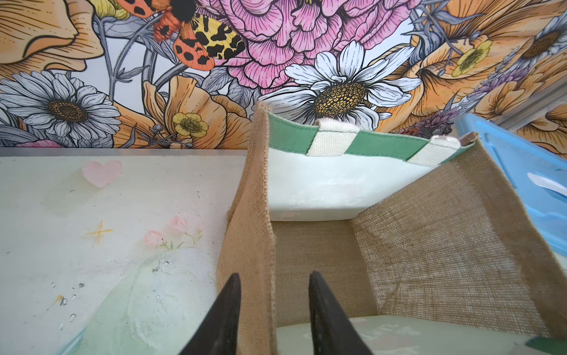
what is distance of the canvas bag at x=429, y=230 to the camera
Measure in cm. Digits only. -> 25.8
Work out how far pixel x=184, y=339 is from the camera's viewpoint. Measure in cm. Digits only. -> 24.9
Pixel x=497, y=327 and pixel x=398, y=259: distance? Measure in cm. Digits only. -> 11.3
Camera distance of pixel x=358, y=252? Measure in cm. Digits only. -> 37.1
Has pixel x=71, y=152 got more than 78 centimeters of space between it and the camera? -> Nope.
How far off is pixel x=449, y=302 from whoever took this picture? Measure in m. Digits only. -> 0.240
